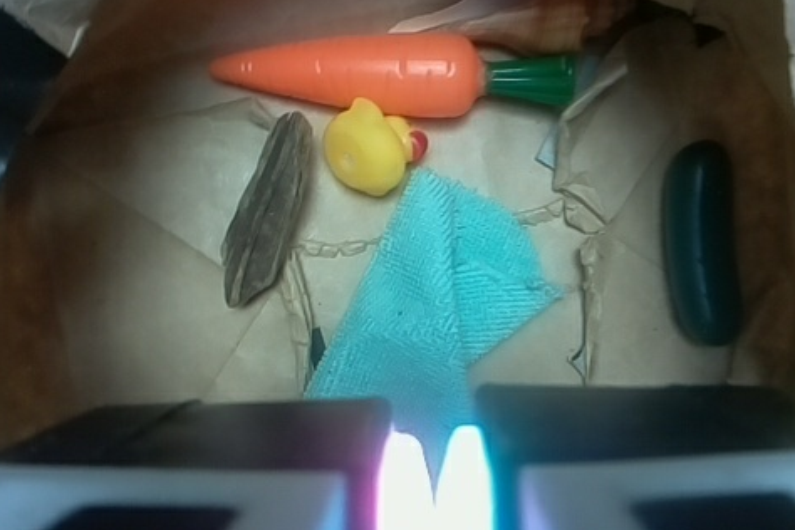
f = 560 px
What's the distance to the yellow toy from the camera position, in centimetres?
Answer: 18
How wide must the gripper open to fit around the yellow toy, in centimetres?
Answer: 3
